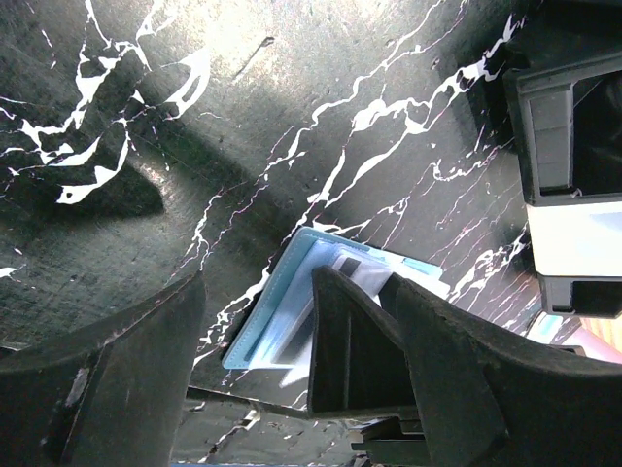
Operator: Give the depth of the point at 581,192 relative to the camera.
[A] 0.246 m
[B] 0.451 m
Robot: A
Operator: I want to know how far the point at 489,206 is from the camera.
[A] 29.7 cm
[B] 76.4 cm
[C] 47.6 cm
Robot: A
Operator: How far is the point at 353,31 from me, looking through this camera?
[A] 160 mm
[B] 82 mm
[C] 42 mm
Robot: A
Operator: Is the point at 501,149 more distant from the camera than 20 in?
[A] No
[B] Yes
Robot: A
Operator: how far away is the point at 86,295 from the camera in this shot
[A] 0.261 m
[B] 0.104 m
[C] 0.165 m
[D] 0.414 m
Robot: C
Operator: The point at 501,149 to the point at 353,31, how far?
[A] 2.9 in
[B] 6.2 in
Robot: B
